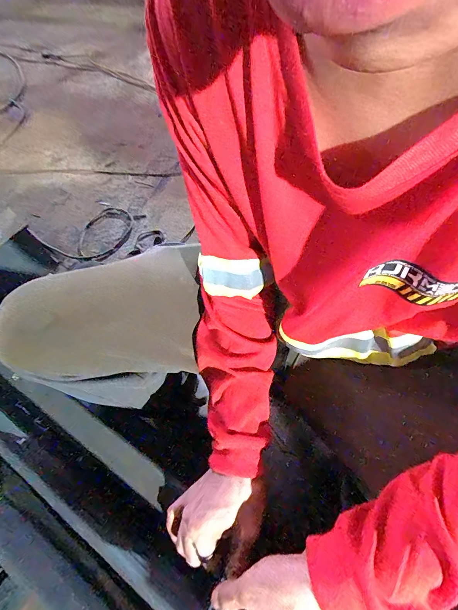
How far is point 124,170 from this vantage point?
1.192m

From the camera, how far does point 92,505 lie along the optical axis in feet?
1.336

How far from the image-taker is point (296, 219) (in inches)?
10.07

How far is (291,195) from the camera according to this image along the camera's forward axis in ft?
0.793

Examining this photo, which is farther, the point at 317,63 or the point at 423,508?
the point at 423,508

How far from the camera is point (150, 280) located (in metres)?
0.386

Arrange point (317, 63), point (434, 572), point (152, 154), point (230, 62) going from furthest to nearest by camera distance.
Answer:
point (152, 154) → point (434, 572) → point (230, 62) → point (317, 63)

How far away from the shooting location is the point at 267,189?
241mm

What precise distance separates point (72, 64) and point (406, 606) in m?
2.302

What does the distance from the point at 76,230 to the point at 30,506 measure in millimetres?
864

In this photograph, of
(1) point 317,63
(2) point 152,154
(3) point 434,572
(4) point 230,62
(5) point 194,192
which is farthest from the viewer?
(2) point 152,154

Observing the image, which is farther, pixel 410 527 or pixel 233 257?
pixel 233 257

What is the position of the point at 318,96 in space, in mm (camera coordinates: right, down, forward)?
(52, -121, 177)

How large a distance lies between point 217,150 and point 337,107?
0.094 meters

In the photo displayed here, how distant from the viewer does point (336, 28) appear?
15.4 cm

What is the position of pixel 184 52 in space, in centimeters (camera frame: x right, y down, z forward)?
(-2.9, -16.3, 19.7)

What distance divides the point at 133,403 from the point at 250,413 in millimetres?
200

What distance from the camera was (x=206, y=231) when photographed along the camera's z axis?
31.9cm

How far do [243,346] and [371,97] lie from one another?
0.255 metres

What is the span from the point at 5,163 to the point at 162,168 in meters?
0.683

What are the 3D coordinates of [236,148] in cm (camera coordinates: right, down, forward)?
(0.5, -12.1, 23.5)

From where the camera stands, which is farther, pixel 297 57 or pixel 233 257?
pixel 233 257

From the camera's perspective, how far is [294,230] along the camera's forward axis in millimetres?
264
